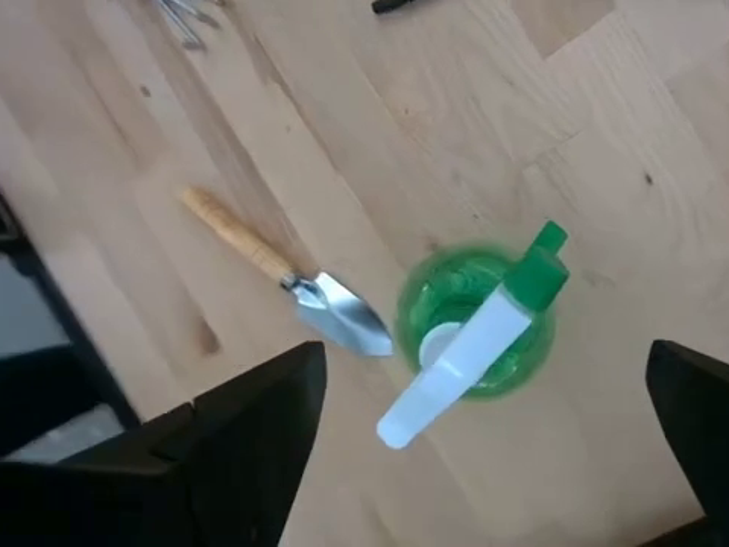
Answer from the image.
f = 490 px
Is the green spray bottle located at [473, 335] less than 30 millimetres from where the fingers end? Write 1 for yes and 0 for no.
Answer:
0
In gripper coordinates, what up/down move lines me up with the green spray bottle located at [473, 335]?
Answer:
21 millimetres down
